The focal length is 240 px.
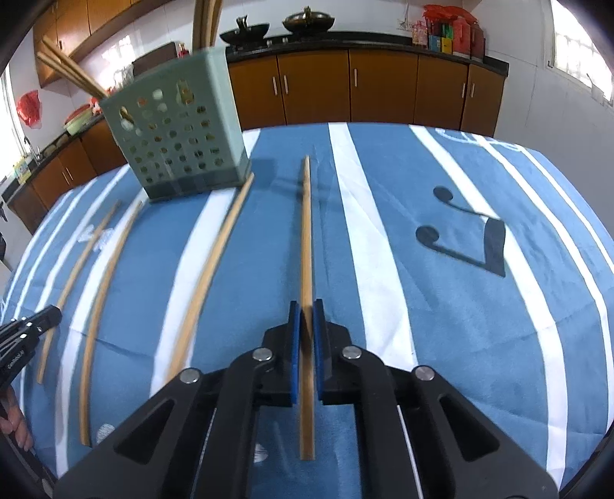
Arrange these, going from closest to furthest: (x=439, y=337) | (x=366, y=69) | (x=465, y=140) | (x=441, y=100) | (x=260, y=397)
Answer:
(x=260, y=397), (x=439, y=337), (x=465, y=140), (x=366, y=69), (x=441, y=100)

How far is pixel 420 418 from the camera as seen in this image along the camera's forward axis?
0.051 metres

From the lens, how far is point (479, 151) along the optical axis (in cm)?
26.5

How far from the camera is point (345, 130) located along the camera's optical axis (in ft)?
0.987

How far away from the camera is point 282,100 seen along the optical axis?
1103 millimetres

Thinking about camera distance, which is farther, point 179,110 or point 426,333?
point 179,110

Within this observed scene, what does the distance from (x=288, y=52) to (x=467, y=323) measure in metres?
1.319

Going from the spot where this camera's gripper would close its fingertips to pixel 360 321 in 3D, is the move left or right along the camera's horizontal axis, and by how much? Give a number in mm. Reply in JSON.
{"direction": "right", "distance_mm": 30}

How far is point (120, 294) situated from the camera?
153 mm

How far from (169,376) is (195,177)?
18.7 centimetres

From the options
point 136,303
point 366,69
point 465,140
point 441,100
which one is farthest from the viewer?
point 441,100

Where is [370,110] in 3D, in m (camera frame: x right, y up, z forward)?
(0.379, 0.813, 1.166)

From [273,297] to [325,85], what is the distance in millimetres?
1293

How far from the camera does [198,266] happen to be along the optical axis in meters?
0.165

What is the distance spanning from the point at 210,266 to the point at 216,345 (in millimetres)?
58

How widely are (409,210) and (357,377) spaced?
0.509ft

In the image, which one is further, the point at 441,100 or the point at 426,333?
the point at 441,100

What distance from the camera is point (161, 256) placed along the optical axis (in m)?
0.176

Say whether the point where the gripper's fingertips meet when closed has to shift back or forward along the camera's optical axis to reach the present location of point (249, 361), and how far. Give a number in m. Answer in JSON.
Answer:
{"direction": "back", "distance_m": 0.057}

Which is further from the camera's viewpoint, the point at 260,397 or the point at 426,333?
the point at 426,333

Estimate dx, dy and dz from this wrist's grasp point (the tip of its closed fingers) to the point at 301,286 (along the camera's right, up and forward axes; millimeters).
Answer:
(-4, 14, 15)

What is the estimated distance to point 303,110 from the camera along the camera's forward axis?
116.0 cm

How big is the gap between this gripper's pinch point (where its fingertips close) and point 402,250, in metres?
0.082

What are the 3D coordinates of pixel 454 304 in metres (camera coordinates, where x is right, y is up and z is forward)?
(0.095, -0.035, 0.126)

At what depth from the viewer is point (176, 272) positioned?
164 millimetres

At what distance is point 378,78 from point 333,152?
1.180m

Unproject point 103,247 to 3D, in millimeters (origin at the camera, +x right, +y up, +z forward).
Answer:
(-231, 4, 196)
